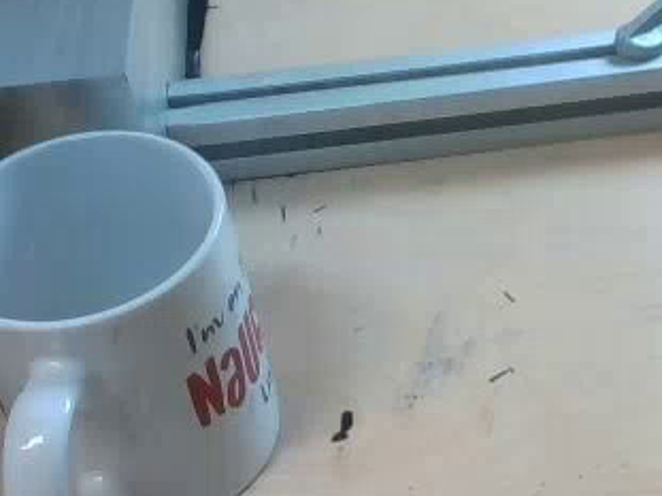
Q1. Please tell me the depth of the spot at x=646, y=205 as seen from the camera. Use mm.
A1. 481 mm

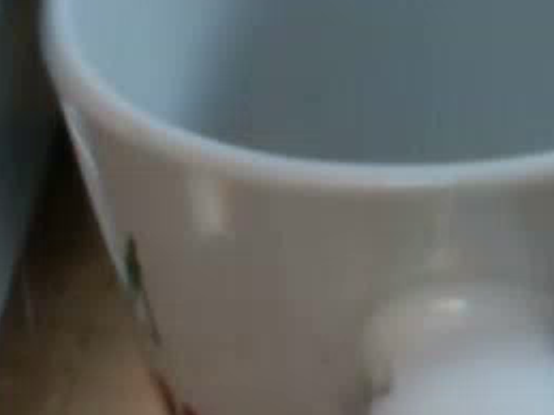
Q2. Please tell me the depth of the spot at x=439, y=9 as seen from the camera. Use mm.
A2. 169 mm

